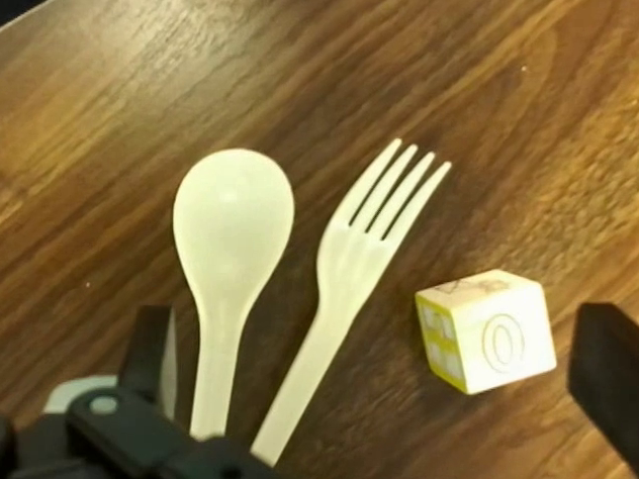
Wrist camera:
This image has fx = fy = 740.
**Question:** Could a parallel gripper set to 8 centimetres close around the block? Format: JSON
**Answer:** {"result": true}

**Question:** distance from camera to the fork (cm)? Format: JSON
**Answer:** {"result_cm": 24.3}

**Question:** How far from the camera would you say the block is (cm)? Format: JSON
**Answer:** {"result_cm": 23.1}

